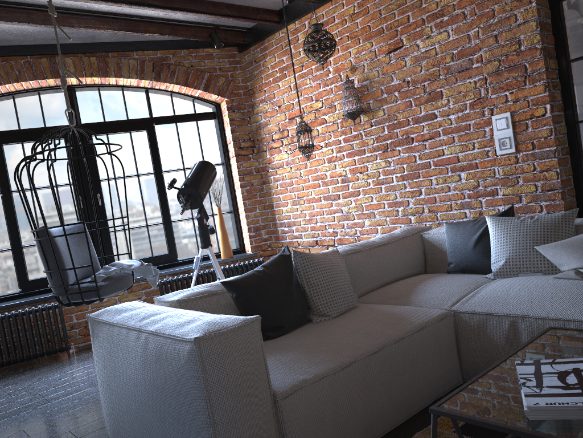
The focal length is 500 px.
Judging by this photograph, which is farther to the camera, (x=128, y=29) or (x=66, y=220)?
(x=66, y=220)

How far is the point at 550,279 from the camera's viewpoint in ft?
8.06

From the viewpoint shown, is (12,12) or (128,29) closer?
(12,12)

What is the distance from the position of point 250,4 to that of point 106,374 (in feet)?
11.2

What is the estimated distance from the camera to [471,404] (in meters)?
1.34

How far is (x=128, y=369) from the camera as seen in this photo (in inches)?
76.2

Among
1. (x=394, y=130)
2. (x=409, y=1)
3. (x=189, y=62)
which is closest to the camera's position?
(x=409, y=1)

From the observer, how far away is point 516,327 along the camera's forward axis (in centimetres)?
220

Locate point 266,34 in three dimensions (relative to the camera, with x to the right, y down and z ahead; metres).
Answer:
(-0.24, -1.78, 4.80)

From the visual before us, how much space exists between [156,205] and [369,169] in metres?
39.1

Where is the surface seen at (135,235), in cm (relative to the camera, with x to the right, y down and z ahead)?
(-1270, 105, 4104)

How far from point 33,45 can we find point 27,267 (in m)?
38.2

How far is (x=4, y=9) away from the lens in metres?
3.64

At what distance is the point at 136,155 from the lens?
41034 millimetres

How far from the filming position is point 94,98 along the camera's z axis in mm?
40069

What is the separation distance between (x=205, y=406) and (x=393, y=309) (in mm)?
1229

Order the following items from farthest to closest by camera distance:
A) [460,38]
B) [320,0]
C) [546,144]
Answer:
1. [320,0]
2. [460,38]
3. [546,144]

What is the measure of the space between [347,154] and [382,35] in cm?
99

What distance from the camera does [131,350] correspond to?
193 centimetres

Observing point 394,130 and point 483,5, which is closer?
point 483,5

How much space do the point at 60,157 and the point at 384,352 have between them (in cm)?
4170

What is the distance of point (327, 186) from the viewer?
15.0 ft

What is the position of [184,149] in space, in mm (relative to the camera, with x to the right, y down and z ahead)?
(-8904, -6058, 41888)
